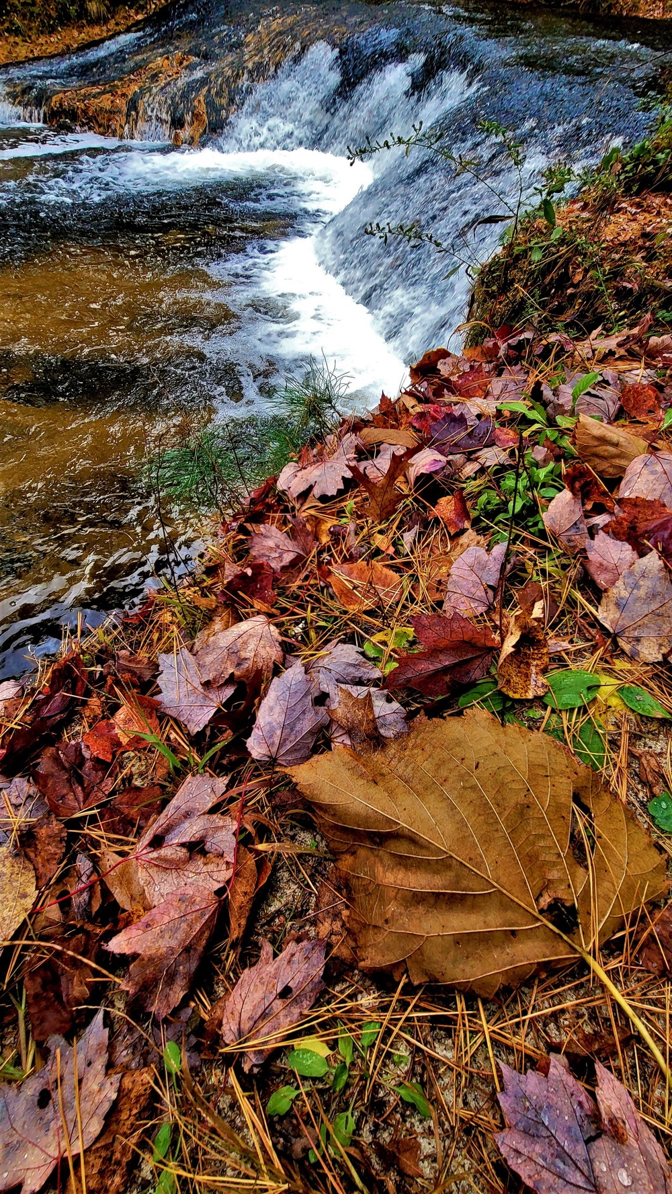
Quick one: the maple leaf at pixel 272,997 nearer the lens than the clump of grass at pixel 250,443? Answer yes or no. -> yes
What's the z-distance of the surface at 445,928 from the camera in centimeters? -> 30.0
How far away from the viewer does the surface at 292,1025 sit in centimeters? -> 30.3
Estimate depth: the surface at 610,1024. Report lengths in centimeters. -> 29.0
distance camera the surface at 28,961
Report lengths in centimeters. -> 34.3
Any idea how far the clump of grass at pixel 250,443 is from the surface at 28,961 in centimeters? -> 70.2
